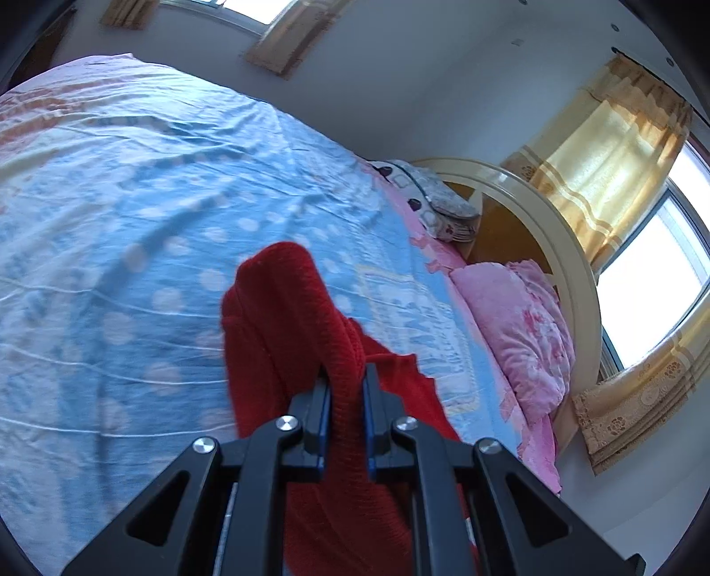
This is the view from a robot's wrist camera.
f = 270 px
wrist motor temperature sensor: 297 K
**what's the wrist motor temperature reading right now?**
297 K

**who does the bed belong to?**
can't tell from the photo

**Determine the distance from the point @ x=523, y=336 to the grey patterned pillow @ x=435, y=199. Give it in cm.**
about 73.3 cm

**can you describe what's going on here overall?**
a dark two-fingered gripper is holding up a piece of red fabric over a bed with a blue patterned cover. there are pink and grey patterned pillows near a curved headboard. behind it are pale walls and bright windows with yellowish curtains.

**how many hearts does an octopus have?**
an octopus has three hearts.

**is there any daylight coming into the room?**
yes, there is

